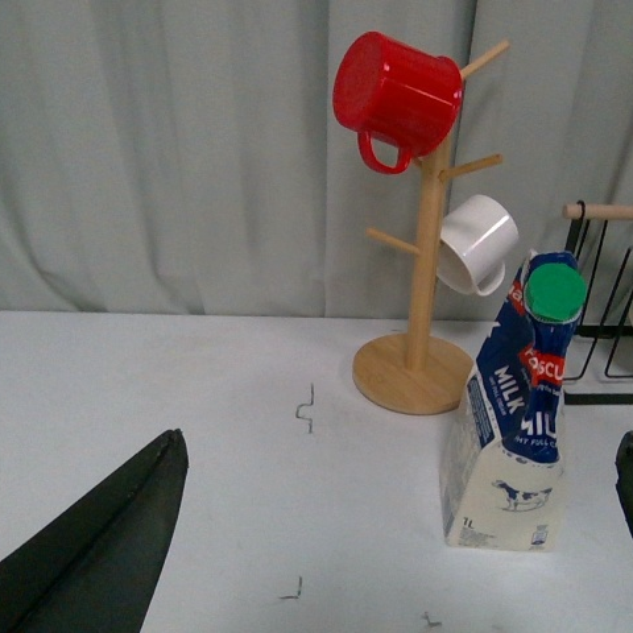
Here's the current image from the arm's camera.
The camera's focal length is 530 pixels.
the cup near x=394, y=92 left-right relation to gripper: right
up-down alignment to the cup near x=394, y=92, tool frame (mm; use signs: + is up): +29
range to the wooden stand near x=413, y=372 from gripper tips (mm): 428
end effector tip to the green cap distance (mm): 206
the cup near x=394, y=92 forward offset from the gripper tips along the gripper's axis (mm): 302
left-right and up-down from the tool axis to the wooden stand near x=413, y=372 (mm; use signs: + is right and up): +60, -234
